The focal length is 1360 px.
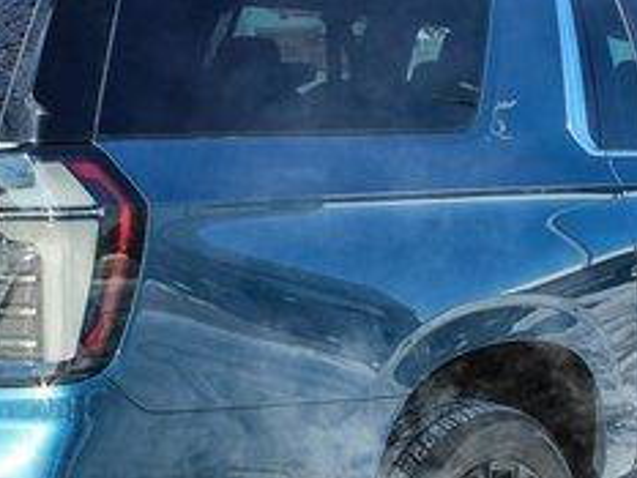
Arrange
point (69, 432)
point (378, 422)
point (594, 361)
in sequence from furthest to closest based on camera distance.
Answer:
point (594, 361) → point (378, 422) → point (69, 432)

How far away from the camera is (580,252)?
10.6ft

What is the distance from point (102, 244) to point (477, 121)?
3.56 feet

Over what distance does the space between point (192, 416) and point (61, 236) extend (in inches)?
16.2

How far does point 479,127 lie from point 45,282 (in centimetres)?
118

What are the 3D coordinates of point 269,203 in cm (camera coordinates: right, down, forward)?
(-9, -7, 260)

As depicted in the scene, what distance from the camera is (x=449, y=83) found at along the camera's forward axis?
10.2 feet

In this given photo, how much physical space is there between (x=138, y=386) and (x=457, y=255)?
0.83 meters

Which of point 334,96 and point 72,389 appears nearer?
point 72,389

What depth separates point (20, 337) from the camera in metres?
2.37

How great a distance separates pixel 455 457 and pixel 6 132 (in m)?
1.19

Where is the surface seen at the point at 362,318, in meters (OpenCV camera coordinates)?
(0.09, 0.16, 2.71)

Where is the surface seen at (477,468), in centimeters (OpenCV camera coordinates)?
(35, 51, 302)

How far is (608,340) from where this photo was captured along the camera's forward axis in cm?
331

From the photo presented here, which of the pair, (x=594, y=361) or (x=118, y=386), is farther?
(x=594, y=361)

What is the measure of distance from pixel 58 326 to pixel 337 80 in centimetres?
86

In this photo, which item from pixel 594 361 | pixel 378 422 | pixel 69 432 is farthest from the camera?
pixel 594 361

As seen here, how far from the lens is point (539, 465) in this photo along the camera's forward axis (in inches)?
124

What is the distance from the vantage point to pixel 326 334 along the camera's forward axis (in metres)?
2.65

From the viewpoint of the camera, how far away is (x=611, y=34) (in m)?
3.60

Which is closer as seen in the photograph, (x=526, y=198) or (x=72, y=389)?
(x=72, y=389)

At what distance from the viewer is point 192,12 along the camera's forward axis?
2.66 meters

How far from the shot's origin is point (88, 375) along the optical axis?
2358mm
